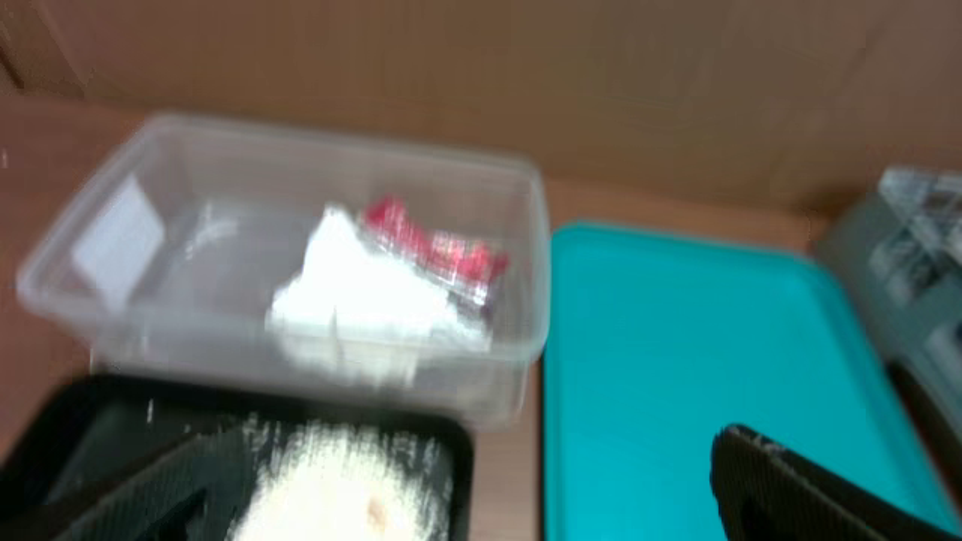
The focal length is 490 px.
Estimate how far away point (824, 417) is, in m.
0.412
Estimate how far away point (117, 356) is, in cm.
32.7
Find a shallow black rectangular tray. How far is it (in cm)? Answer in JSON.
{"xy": [95, 430], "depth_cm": 33.0}
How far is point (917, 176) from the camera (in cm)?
49.8
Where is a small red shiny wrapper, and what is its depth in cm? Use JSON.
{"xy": [459, 260], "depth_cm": 43.2}
